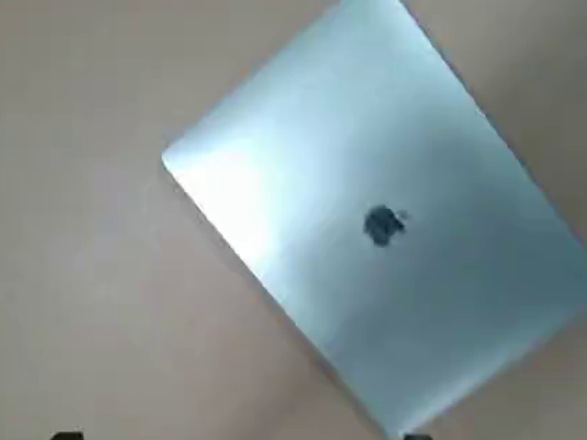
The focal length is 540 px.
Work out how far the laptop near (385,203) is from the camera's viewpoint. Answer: Roughly 0.427 metres.
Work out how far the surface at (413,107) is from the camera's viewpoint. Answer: Roughly 0.419 metres.
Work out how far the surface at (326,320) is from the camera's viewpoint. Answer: Roughly 0.438 metres.
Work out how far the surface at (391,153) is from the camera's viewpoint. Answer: Roughly 0.423 metres.
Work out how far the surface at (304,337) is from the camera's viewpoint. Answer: Roughly 0.442 metres.
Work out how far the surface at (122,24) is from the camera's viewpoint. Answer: Roughly 0.424 metres.
